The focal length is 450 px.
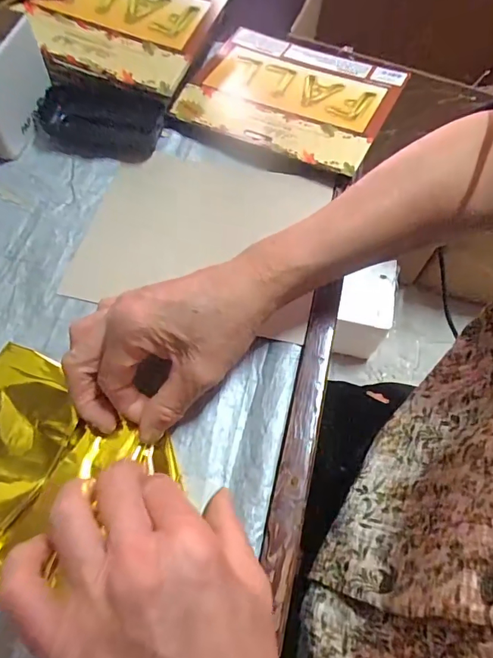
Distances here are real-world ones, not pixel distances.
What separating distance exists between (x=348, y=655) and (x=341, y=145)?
0.380m

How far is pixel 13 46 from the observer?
1.288 ft

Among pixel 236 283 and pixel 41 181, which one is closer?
pixel 236 283

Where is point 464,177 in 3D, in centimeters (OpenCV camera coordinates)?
(13.6, -9.4, 27.8)

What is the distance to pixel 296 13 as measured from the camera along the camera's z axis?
123.1cm

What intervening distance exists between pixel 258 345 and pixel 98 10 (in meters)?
0.375

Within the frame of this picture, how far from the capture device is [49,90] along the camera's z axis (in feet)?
1.352

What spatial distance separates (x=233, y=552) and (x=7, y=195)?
341 mm

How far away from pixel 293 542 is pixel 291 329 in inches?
5.66

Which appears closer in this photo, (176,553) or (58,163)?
(176,553)

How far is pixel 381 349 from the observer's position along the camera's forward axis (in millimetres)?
1139

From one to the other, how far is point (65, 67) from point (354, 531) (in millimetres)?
465

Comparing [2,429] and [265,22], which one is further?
[265,22]

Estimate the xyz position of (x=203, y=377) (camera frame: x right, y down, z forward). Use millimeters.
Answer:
(-26, 29, 268)

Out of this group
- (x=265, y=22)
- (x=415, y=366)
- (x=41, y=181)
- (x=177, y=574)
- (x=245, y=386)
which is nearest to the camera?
(x=177, y=574)

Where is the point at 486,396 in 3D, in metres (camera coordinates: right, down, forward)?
(0.163, 0.046, 0.303)

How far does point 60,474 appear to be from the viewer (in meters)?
0.284

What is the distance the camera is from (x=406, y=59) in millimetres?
1464

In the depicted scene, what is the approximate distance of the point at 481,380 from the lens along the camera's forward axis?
320mm

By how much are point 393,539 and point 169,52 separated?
0.449 meters

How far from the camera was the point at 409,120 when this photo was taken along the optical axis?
80.6 centimetres

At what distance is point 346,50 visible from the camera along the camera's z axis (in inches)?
30.60

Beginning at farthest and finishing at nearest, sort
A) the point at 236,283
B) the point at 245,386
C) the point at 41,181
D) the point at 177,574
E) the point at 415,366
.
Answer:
1. the point at 415,366
2. the point at 41,181
3. the point at 245,386
4. the point at 236,283
5. the point at 177,574
